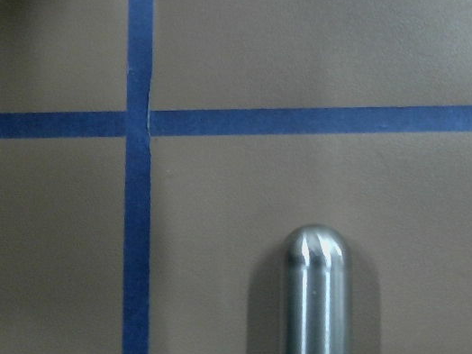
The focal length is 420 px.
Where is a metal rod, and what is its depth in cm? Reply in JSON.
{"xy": [317, 262], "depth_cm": 13.7}
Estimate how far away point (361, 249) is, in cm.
15.3
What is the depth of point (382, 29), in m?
0.159
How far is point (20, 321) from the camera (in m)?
0.153
